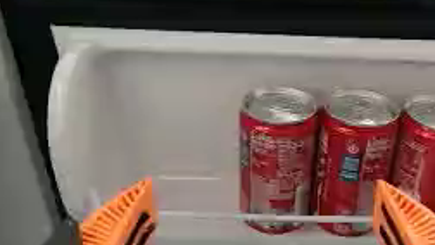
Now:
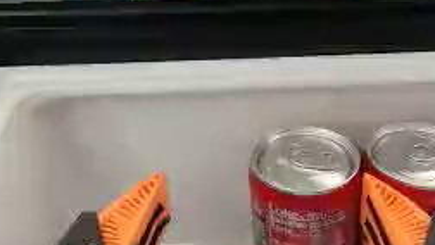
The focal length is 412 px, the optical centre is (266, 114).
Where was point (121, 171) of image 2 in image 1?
[146, 112]
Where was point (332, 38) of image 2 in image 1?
[304, 23]
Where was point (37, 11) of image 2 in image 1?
out of view
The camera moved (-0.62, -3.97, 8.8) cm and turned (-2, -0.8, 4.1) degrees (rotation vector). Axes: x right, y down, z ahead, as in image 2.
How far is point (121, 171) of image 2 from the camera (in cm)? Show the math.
In image 1: (146, 112)
Lens distortion: small
Corrected for the turn = (146, 112) rotated by (2, 0.8, -4.1) degrees = (152, 106)
Shift in y = 106 − 171 = -65 px
Pixels from centre = 106 − 114 = -8 px
Depth = (focal length × move down − pixels from centre × move ahead) / shift = (412 × (-3.97) − (-8) × 8.8) / (-65) = (-1635.64 − (-70.4)) / (-65) = -1565.24 / (-65) = 24.1 cm
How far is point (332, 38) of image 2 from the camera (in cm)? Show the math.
In image 1: (304, 23)
Lens distortion: small
Corrected for the turn = (304, 23) rotated by (2, 0.8, -4.1) degrees = (303, 5)
Shift in y = 5 − 38 = -33 px
Pixels from centre = 5 − 114 = -109 px
Depth = (focal length × move down − pixels from centre × move ahead) / shift = (412 × (-3.97) − (-109) × 8.8) / (-33) = (-1635.64 − (-959.2)) / (-33) = -676.44 / (-33) = 20.5 cm
